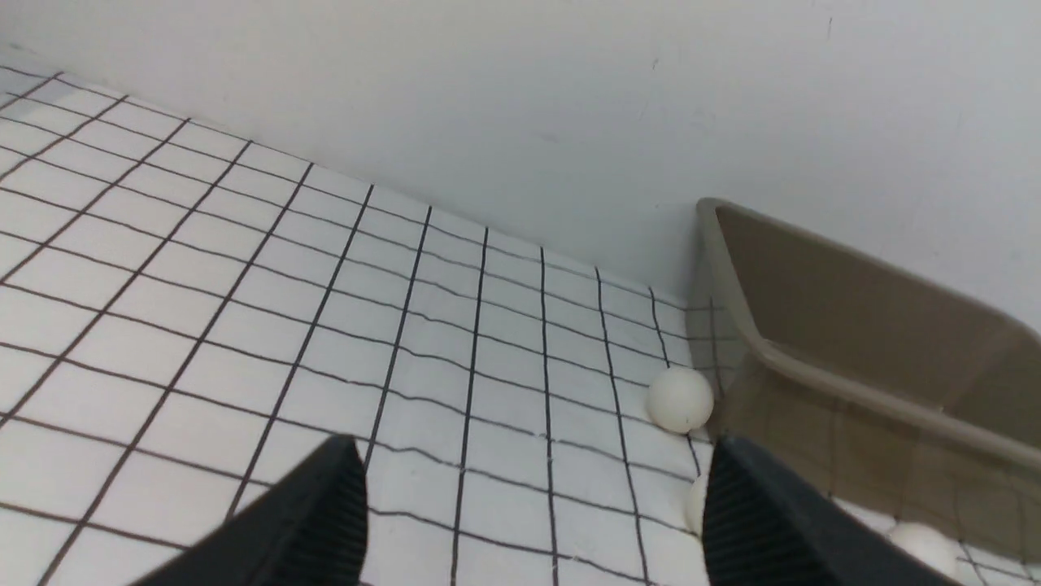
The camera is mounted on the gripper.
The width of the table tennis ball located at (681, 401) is 3.9 centimetres.
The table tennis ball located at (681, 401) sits 44.6 centimetres from the camera.
